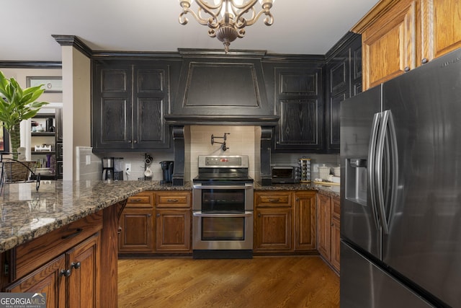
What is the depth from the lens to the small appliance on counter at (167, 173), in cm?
313.9
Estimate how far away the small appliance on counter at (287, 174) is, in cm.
315.4
